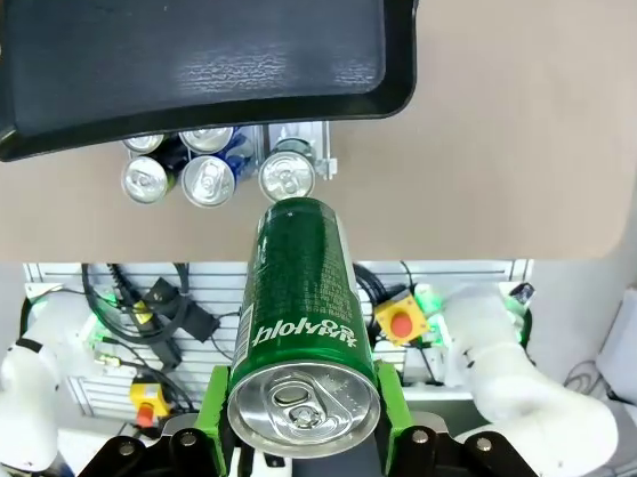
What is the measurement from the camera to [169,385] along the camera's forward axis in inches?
32.01

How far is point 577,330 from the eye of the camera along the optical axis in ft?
5.595

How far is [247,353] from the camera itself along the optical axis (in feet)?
0.394

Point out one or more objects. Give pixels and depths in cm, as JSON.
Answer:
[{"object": "green can", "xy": [296, 302], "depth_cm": 13.3}, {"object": "tray", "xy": [177, 50], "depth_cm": 30.4}]

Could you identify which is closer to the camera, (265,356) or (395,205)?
(265,356)

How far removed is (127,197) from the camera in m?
0.536

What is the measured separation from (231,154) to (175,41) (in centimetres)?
12.9

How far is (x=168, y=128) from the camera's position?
0.315 m

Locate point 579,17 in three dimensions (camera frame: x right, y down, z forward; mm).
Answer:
(350, -301, 426)

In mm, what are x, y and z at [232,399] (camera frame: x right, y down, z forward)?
(-25, 46, 111)

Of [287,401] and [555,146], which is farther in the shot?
[555,146]

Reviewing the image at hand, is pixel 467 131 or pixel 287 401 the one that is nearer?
pixel 287 401

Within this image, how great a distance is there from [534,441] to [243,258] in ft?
1.507

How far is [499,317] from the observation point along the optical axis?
67.4 cm

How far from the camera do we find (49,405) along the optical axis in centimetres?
53.9

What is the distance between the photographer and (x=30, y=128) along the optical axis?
323 mm

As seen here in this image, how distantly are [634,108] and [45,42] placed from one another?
73.7 cm

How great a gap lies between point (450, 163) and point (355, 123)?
133mm
